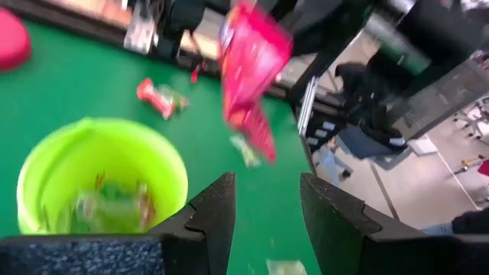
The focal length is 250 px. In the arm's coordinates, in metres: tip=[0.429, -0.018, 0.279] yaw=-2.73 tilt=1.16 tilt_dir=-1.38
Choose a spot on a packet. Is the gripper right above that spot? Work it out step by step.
Packet: at (248, 69)
Spot straight below the gripper: below the image
Offset right in the image ≈ -0.023 m
Offset up in the image ≈ 0.040 m
Image right, in the arm's axes = (cos(yaw), sin(yaw)) = (cos(-2.73), sin(-2.73)) = (-0.916, -0.400)
Image up, in the arm's axes = (-sin(yaw), cos(yaw)) = (0.400, -0.916)
Move = offset right × image right + offset up × image up = -0.023 × (-0.916, -0.400) + 0.040 × (0.400, -0.916) = (0.037, -0.027) m
Goal = tip + move = (0.429, -0.018) + (0.037, -0.027) = (0.466, -0.045) m
Distance to move = √(0.037² + (-0.027)²) = 0.046 m
Lined up (within 0.02 m)? 0.046 ≥ 0.02, so no
